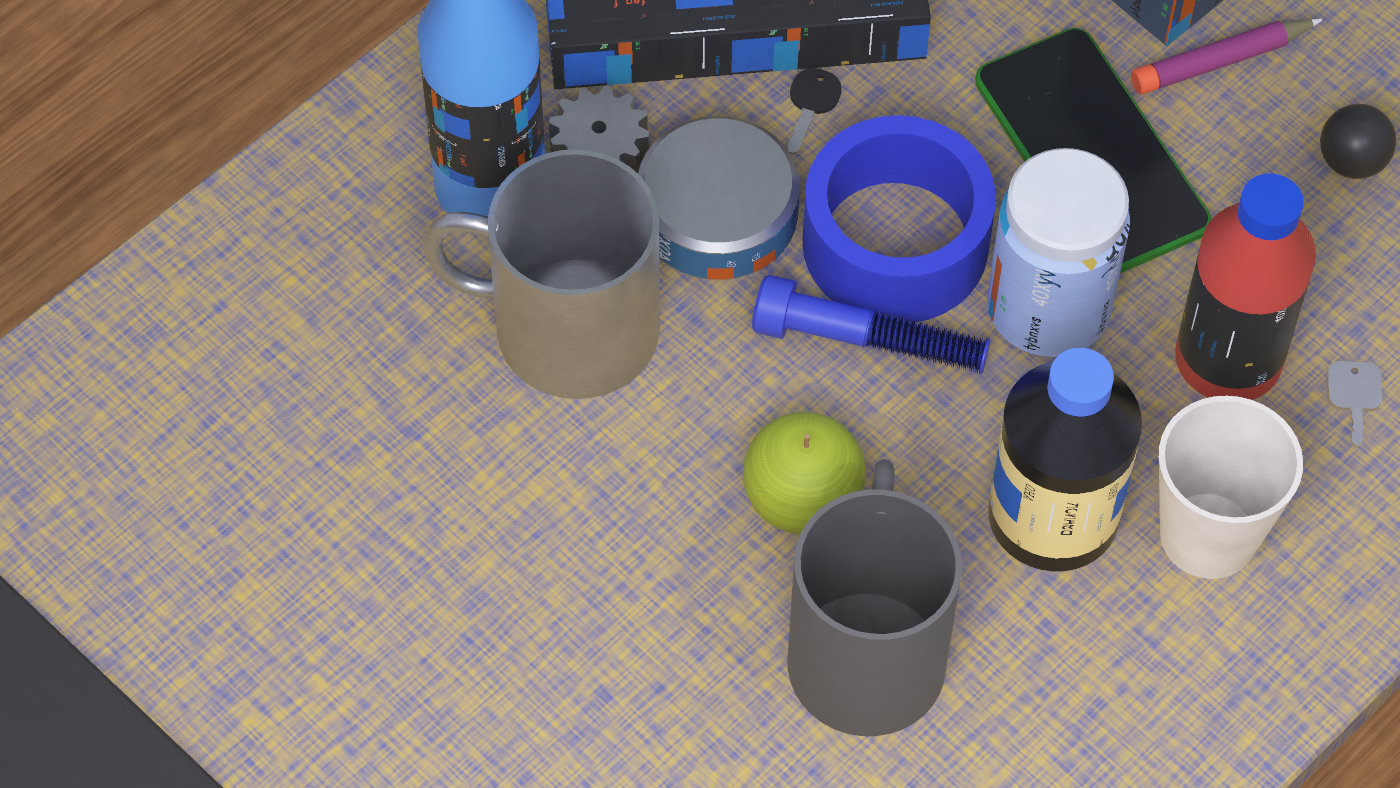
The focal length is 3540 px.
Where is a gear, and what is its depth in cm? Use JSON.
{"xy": [601, 126], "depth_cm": 188.4}
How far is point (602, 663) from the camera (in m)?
1.749
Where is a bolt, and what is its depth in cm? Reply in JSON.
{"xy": [859, 326], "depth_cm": 181.7}
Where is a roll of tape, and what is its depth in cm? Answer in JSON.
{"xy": [913, 164], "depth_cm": 187.0}
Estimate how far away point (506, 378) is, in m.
1.828
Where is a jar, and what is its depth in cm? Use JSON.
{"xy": [1058, 252], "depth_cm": 174.6}
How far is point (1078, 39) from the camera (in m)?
1.924
